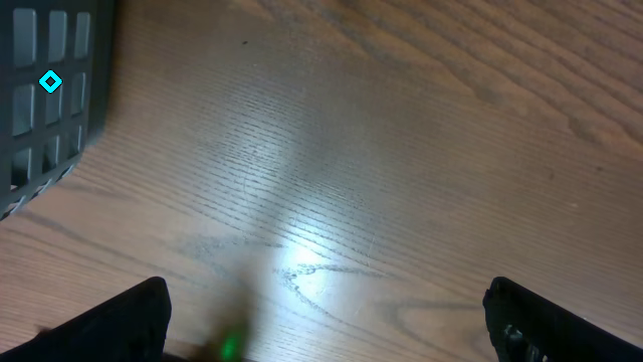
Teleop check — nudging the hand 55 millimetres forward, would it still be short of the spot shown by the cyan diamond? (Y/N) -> Y
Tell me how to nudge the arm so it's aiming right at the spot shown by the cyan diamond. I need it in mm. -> 150 millimetres left; 43 millimetres up
